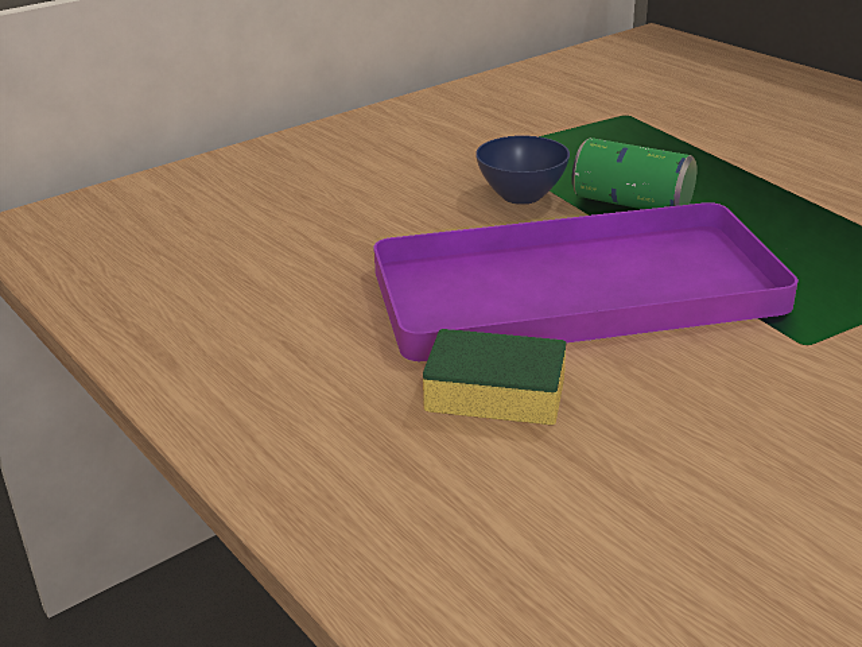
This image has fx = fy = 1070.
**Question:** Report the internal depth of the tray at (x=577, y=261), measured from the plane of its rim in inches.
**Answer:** 1.0

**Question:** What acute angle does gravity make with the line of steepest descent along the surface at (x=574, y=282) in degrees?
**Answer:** 90

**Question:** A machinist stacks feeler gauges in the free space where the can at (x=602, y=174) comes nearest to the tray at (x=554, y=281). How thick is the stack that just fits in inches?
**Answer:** 0.4

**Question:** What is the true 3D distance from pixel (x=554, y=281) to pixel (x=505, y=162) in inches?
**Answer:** 9.5

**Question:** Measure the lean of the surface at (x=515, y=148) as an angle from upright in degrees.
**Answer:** 21

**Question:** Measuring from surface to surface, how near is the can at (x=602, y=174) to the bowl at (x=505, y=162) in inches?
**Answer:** 0.3

